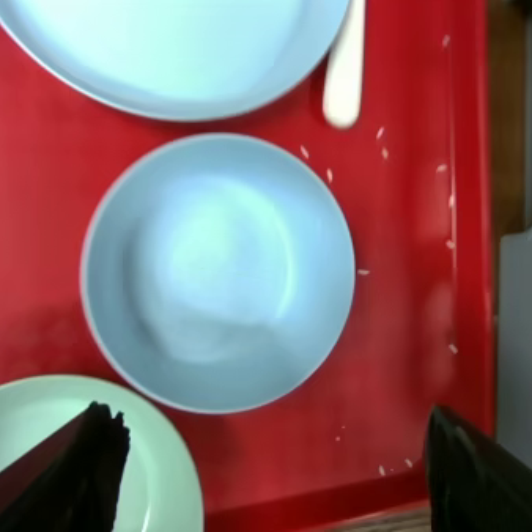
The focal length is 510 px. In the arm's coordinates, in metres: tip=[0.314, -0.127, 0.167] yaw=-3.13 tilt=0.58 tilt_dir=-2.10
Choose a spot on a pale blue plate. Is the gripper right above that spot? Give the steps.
Pale blue plate: pixel (184, 43)
Going straight down, the gripper lands at: (164, 326)
Gap right in the picture: about 0.007 m
Gap up in the picture: about 0.142 m
Picture right, in the arm's axes = (cos(yaw), sin(yaw)) = (cos(-3.13), sin(-3.13)) = (-1.000, -0.012)
Picture up, in the arm's axes = (-sin(yaw), cos(yaw)) = (0.012, -1.000)
Move = gap right * picture right + gap up * picture up = 0.007 * (-1.000, -0.012) + 0.142 * (0.012, -1.000) = (-0.005, -0.142) m
Goal = tip + move = (0.314, -0.127) + (-0.005, -0.142) = (0.309, -0.269) m
Distance to move = sqrt((-0.005)^2 + (-0.142)^2) = 0.142 m
Lined up (within 0.02 m)? 0.142 >= 0.02, so no
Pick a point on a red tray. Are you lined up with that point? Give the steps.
Red tray: pixel (10, 153)
Going straight down, the gripper lands at: (164, 326)
Gap right in the picture: about -0.072 m
Gap up in the picture: about 0.082 m
Picture right, in the arm's axes = (cos(yaw), sin(yaw)) = (cos(-3.13), sin(-3.13)) = (-1.000, -0.012)
Picture up, in the arm's axes = (-sin(yaw), cos(yaw)) = (0.012, -1.000)
Move = gap right * picture right + gap up * picture up = -0.072 * (-1.000, -0.012) + 0.082 * (0.012, -1.000) = (0.073, -0.081) m
Goal = tip + move = (0.314, -0.127) + (0.073, -0.081) = (0.387, -0.208) m
Distance to move = sqrt(0.073^2 + (-0.081)^2) = 0.109 m
Lined up (within 0.02 m)? 0.109 >= 0.02, so no
